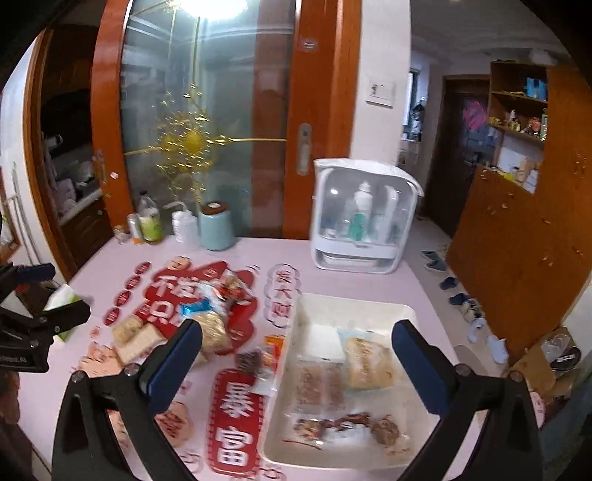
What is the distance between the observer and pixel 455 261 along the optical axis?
1808mm

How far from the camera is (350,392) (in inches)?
12.20

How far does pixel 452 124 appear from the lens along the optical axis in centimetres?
209.8

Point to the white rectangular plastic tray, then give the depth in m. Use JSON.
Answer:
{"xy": [374, 306], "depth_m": 0.428}

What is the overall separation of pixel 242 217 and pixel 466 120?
2.942 m

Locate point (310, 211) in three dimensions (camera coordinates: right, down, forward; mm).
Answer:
(46, -142, 730)

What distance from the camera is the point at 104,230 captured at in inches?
50.17

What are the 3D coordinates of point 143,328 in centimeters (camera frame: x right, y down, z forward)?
(-34.1, 16.4, 40.2)

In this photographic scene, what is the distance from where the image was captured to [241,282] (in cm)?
54.7

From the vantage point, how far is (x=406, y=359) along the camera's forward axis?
0.288ft

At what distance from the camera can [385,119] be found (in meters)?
0.545

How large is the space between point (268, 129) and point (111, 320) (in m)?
0.692

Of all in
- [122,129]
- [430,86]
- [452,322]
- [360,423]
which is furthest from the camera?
[430,86]

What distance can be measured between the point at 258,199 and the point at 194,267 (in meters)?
0.307

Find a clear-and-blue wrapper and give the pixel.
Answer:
(368, 361)

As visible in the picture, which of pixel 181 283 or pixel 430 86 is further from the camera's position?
pixel 430 86

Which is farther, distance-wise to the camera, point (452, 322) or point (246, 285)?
point (452, 322)

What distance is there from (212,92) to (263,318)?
65.8 centimetres

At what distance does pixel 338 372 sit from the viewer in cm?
33.4
